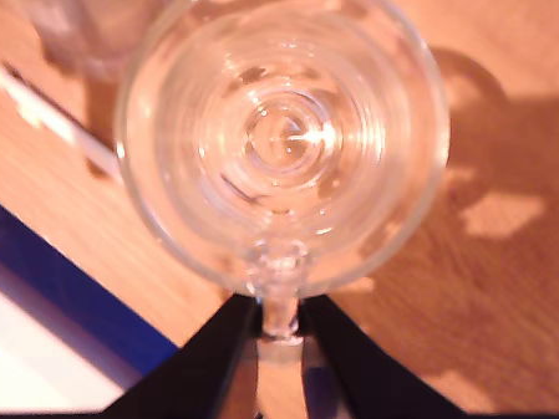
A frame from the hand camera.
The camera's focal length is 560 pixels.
- Where along the depth axis is the point at (123, 312), counting from the camera? Tell me briefly.
- From the viewpoint of this photo, the point at (123, 312) is 25.5 cm away.
- I need to know: is the point at (458, 16) over 50 cm from the camera? Answer yes or no.
- No.
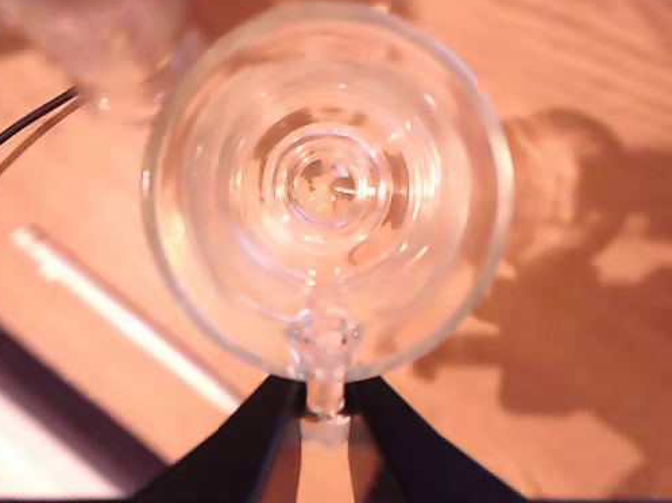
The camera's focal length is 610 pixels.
- Where along the depth axis is the point at (46, 189), counting from the camera? Tell me briefly.
- From the viewpoint of this photo, the point at (46, 189) is 30.2 cm away.
- I need to know: is the point at (35, 209) over 53 cm from the camera? Answer yes or no.
- No.
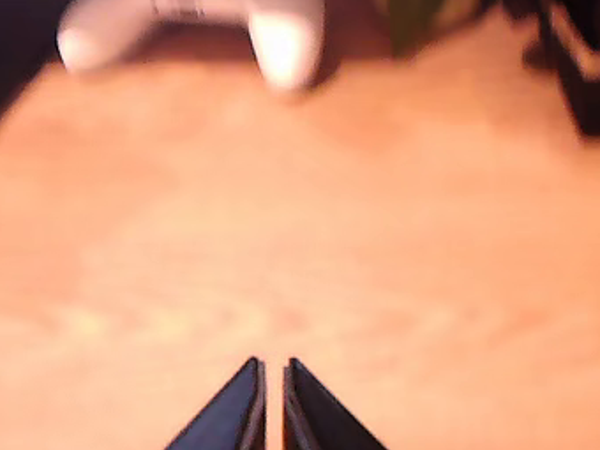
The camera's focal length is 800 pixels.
- Where along the depth axis is the point at (18, 140), counting from the camera? Tell me briefly.
- From the viewpoint of this photo, the point at (18, 140) is 42.2 cm away.
- I need to know: is the point at (495, 85) over 20 cm from the camera? Answer yes or no.
- Yes.
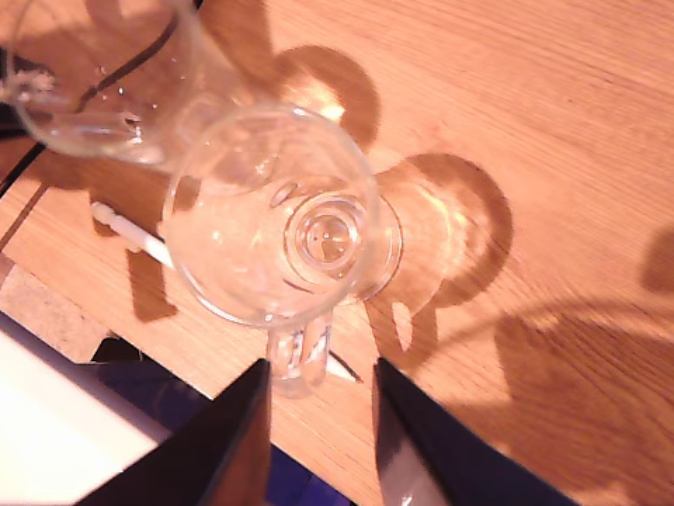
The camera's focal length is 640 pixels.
- Where along the depth axis is the point at (639, 432), counting from the camera? Tell me briefly.
- From the viewpoint of this photo, the point at (639, 432) is 26.0 cm away.
- I need to know: is the point at (100, 145) over 29 cm from the camera? Answer yes or no.
- No.
